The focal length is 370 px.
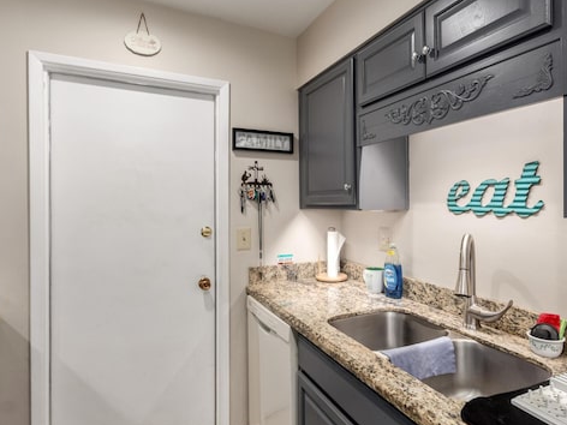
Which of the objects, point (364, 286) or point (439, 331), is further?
point (364, 286)

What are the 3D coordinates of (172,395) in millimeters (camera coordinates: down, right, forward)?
(1007, -601, 2111)

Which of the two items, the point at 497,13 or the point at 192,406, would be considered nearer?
the point at 497,13

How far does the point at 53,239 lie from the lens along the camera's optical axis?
189 centimetres

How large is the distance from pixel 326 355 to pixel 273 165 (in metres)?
1.23

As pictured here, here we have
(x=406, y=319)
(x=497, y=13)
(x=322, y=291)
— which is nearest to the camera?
(x=497, y=13)

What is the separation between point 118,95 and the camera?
6.49ft

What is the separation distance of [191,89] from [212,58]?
0.71ft

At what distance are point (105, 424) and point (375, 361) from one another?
1625 millimetres

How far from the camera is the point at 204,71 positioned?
2.09 meters

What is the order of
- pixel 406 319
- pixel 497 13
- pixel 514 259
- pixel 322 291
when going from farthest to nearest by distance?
pixel 322 291 → pixel 406 319 → pixel 514 259 → pixel 497 13

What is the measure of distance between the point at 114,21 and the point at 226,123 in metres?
0.72

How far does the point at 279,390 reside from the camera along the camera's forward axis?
1.69 meters

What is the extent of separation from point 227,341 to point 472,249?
1449 millimetres

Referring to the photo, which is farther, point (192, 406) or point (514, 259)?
point (192, 406)

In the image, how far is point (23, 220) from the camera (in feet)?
5.90

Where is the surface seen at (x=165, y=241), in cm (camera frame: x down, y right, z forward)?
(16, -63, 207)

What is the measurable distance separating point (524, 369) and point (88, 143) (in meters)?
2.08

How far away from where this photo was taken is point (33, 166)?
1.79 m

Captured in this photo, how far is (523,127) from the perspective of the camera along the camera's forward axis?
122 centimetres

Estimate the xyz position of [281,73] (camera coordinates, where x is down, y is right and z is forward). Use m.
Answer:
(-0.86, 0.00, 2.26)

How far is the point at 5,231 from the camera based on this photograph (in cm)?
178

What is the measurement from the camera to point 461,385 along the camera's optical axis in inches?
49.5
